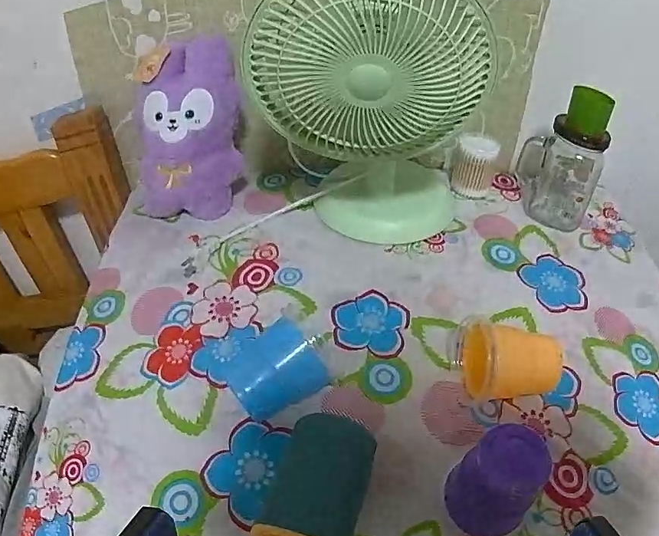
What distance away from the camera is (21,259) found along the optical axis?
692mm

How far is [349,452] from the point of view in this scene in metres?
0.307

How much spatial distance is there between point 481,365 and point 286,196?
0.347 metres

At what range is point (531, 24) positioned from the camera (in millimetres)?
516

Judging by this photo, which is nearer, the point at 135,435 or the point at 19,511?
the point at 135,435

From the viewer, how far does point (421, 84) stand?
36.5 centimetres

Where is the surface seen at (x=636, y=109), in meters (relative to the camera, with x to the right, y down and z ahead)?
(0.447, -0.270, 0.579)

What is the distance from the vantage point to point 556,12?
0.499 meters

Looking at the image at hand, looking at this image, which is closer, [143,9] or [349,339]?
[349,339]

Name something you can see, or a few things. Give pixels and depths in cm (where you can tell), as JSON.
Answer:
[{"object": "cotton swab jar", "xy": [474, 163], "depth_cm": 57.5}, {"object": "orange cup", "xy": [509, 361], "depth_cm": 34.4}, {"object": "purple cup", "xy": [495, 480], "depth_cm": 25.8}, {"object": "dark teal cup", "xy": [318, 494], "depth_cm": 27.9}, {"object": "glass mug jar", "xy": [567, 178]}, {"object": "green desk fan", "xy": [373, 94], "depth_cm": 37.5}]

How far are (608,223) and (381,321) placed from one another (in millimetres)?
386

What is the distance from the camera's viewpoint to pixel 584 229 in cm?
56.9

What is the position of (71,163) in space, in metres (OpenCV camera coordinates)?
(-0.351, -0.160, 0.571)

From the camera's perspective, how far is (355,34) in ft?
1.107

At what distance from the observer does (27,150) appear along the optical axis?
0.595m

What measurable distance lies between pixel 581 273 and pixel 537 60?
295 millimetres

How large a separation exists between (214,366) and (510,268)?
337 mm

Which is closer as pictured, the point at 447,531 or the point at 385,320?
the point at 447,531
